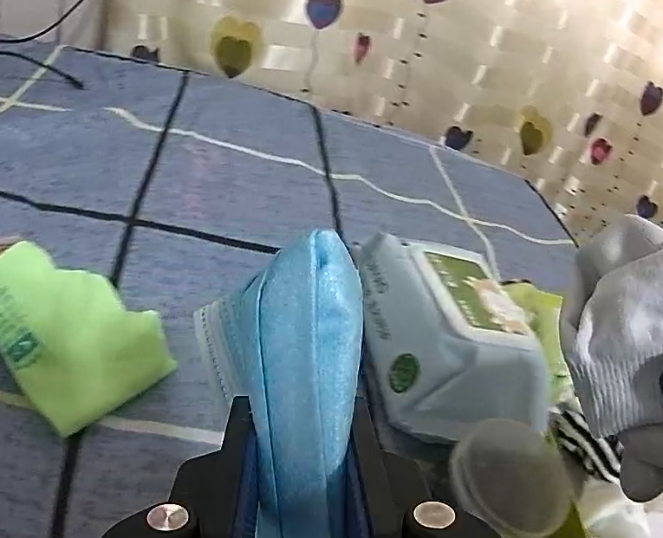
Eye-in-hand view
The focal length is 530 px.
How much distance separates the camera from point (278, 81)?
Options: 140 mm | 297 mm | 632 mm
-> 632 mm
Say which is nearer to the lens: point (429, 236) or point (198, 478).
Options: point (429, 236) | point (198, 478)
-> point (198, 478)
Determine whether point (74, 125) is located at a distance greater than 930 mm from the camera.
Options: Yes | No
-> No
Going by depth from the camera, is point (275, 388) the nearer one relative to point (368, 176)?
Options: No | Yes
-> Yes
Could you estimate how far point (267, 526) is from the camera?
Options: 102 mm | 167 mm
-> 102 mm
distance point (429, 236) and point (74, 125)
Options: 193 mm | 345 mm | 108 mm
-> 345 mm
